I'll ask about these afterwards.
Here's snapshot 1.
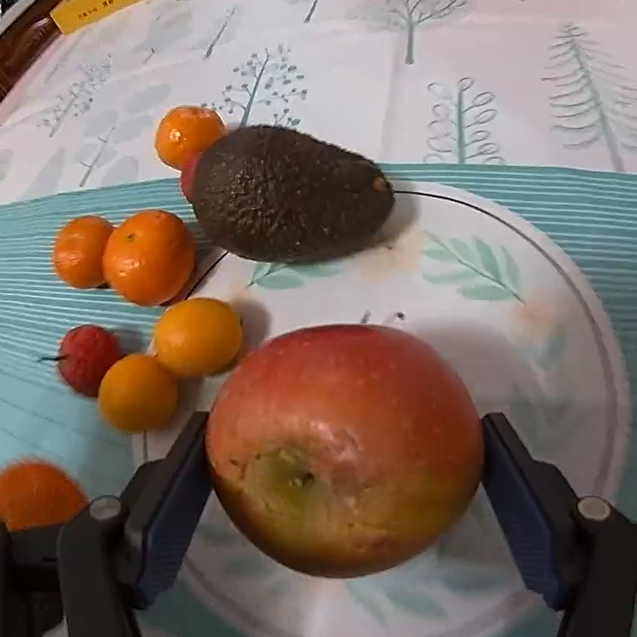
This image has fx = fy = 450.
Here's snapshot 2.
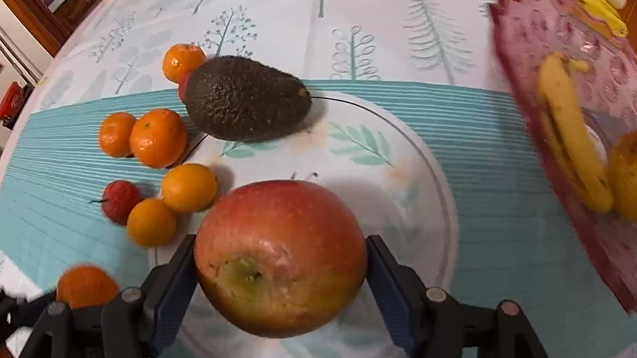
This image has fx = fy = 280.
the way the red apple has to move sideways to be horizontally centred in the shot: right.
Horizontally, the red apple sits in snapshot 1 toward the left.
